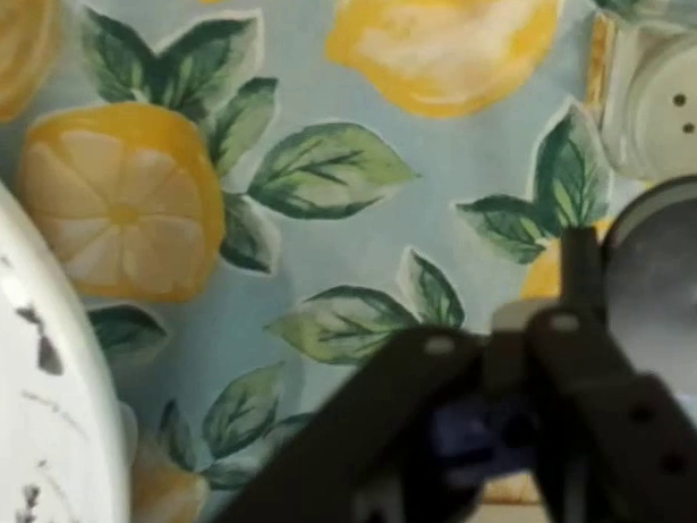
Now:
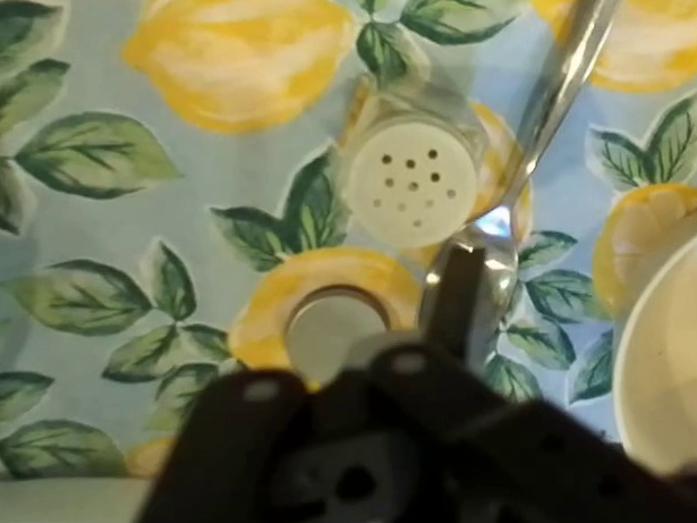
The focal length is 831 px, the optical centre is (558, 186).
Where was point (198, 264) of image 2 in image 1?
[456, 268]
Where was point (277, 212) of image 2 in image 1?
[527, 194]
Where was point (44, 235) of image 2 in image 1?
[296, 268]
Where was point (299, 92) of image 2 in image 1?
[524, 51]
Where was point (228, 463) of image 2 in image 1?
on the gripper
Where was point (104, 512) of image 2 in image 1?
out of view
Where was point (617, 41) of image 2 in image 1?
out of view
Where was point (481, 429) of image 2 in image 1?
on the gripper
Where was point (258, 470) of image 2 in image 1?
on the gripper
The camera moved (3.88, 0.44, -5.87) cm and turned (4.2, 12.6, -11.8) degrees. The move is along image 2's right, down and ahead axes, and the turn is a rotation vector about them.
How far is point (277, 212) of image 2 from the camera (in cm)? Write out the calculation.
In image 1: (527, 194)
Lens distortion: small
Corrected for the turn = (527, 194) rotated by (-4.2, -12.6, 11.8) degrees = (333, 230)
Disparity in x = 333 - 277 = 56 px
Pixels from centre = 333 - 558 = -225 px
Depth = (focal length * move right - pixels from centre * move ahead) / disparity = (831 * 3.88 - (-225) * (-5.87)) / 56 = (3224.28 - 1320.75) / 56 = 1903.53 / 56 = 34.0 cm
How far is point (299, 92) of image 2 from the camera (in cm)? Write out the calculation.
In image 1: (524, 51)
Lens distortion: small
Corrected for the turn = (524, 51) rotated by (-4.2, -12.6, 11.8) degrees = (362, 86)
Disparity in x = 362 - 299 = 63 px
Pixels from centre = 362 - 558 = -196 px
Depth = (focal length * move right - pixels from centre * move ahead) / disparity = (831 * 3.88 - (-196) * (-5.87)) / 63 = (3224.28 - 1150.52) / 63 = 2073.76 / 63 = 32.9 cm
